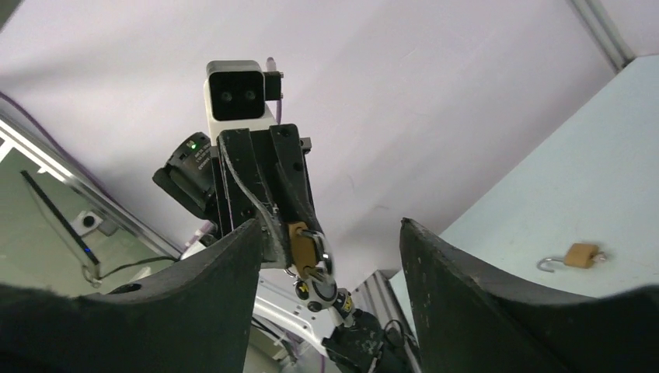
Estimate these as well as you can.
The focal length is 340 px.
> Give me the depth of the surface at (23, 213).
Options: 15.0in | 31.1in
31.1in
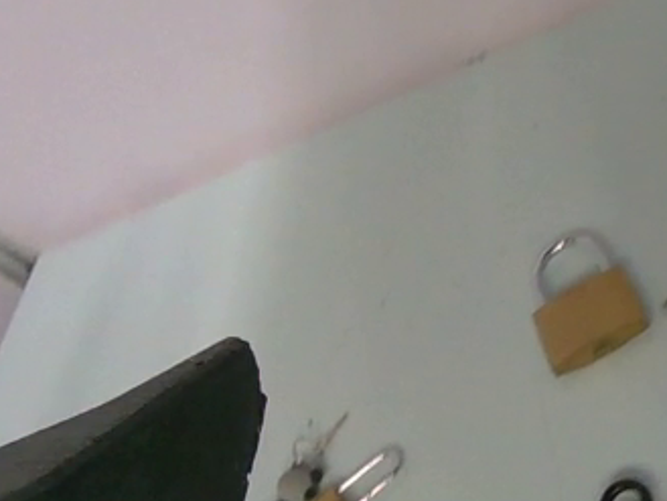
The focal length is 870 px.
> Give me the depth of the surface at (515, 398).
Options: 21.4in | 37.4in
21.4in
